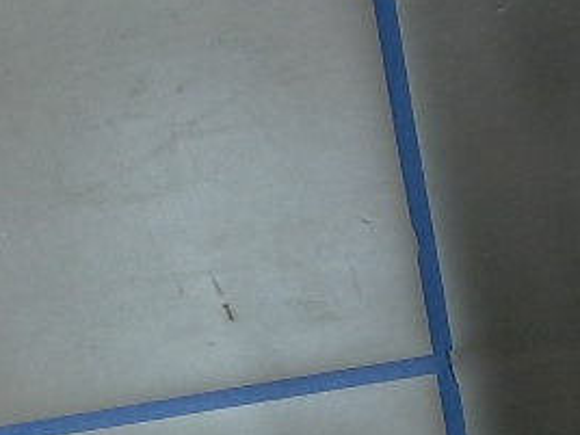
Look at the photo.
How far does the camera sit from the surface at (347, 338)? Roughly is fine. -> Approx. 20in.
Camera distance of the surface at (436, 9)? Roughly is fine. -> Approx. 18in.
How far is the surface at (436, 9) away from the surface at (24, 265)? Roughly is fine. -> Approx. 9in.
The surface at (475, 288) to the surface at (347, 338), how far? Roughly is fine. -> Approx. 3in.
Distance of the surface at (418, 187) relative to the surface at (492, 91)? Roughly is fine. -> Approx. 2in.
